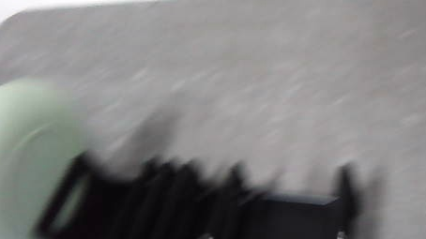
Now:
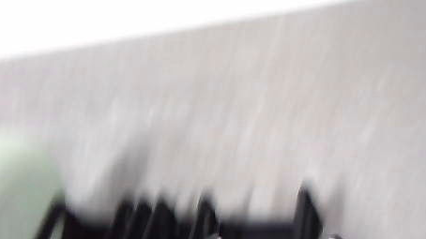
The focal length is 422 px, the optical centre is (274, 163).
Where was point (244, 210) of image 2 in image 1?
[276, 184]
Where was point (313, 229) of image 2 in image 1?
[349, 210]
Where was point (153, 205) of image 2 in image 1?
[184, 169]
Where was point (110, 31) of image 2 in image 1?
out of view
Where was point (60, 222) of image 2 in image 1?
[84, 178]
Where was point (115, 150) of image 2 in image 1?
[143, 112]
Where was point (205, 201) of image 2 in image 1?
[239, 170]
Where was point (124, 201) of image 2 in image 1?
[149, 163]
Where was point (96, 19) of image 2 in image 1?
out of view
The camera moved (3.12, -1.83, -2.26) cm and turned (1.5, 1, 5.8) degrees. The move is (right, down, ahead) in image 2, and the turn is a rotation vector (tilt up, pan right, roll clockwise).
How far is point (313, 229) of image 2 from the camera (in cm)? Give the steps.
Match in image 1: (349, 210)
Lens distortion: small
Without the rotation = (349, 210) rotated by (-1.5, -1, -5.8) degrees = (347, 214)
Disparity in x = 347 - 313 = 34 px
Pixels from centre = 347 - 274 = 73 px
Depth = (focal length * move right - pixels from centre * move ahead) / disparity = (422 * 3.12 - 73 * (-2.26)) / 34 = (1316.64 - (-164.98)) / 34 = 1481.62 / 34 = 43.6 cm
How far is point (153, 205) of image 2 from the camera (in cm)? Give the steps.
Match in image 1: (184, 169)
Lens distortion: small
Without the rotation = (184, 169) rotated by (-1.5, -1, -5.8) degrees = (178, 190)
Disparity in x = 178 - 153 = 25 px
Pixels from centre = 178 - 274 = -96 px
Depth = (focal length * move right - pixels from centre * move ahead) / disparity = (422 * 3.12 - (-96) * (-2.26)) / 25 = (1316.64 - 216.96) / 25 = 1099.68 / 25 = 44.0 cm
